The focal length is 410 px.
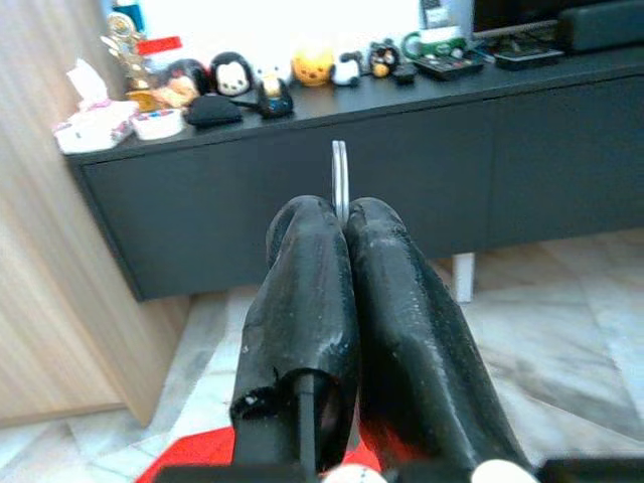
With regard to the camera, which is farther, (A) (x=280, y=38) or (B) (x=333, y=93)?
(A) (x=280, y=38)

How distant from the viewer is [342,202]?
9.2cm

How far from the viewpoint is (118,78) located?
0.964 meters

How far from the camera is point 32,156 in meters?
0.657

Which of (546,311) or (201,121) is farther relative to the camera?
(546,311)

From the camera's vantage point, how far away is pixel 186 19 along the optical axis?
0.974 metres

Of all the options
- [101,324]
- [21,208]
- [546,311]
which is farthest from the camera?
[546,311]

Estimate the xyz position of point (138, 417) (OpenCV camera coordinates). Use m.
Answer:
(-0.369, 0.381, 0.827)

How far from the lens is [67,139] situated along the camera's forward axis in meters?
0.714

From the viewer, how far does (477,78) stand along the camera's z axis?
29.75 inches

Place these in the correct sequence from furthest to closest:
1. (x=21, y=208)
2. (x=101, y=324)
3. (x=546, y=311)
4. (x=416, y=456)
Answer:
1. (x=546, y=311)
2. (x=101, y=324)
3. (x=21, y=208)
4. (x=416, y=456)

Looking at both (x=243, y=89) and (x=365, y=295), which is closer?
(x=365, y=295)

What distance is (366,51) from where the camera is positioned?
102.1 centimetres

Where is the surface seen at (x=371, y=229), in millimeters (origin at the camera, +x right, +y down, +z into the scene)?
(10, -1, 75)

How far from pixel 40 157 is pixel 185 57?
17.11 inches

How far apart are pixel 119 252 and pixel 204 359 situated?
1.154ft

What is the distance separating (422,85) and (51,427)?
1081mm

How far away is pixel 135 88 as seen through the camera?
95.8 centimetres

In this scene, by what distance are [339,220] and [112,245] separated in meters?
0.836

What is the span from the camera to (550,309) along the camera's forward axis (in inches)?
36.95

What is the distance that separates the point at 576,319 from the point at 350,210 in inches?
40.17

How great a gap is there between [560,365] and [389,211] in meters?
0.927

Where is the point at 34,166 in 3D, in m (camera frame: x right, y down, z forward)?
(-0.461, -0.110, 0.657)
